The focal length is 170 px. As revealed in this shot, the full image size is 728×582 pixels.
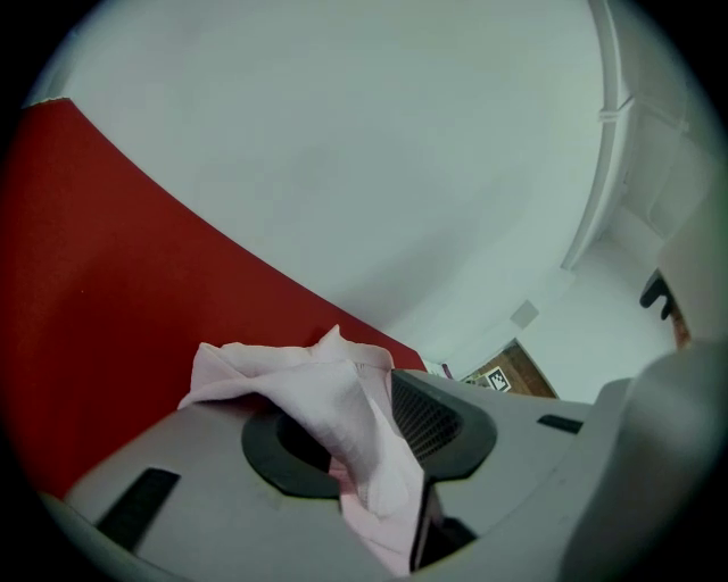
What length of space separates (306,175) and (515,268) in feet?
2.660

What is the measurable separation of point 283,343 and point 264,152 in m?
0.220

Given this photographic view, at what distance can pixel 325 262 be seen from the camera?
0.919 ft

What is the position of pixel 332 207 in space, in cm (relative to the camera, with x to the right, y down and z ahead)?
(-4.7, -11.2, 22.2)

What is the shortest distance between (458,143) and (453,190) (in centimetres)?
8.0

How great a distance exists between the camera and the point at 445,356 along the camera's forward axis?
44.81 inches

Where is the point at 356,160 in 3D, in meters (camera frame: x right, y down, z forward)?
(-0.013, -0.162, 0.189)

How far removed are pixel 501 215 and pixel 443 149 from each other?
257 mm

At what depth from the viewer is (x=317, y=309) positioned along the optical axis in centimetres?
28.9

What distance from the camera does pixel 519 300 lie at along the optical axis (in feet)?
3.218

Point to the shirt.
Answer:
(340, 398)

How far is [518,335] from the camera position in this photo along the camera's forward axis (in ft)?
3.703

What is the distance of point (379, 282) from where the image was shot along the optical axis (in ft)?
1.182

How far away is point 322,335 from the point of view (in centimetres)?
25.5

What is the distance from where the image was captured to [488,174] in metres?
0.254

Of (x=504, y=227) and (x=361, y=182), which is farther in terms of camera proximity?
(x=504, y=227)

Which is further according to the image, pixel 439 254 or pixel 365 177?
pixel 439 254

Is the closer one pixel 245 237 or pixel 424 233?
pixel 245 237
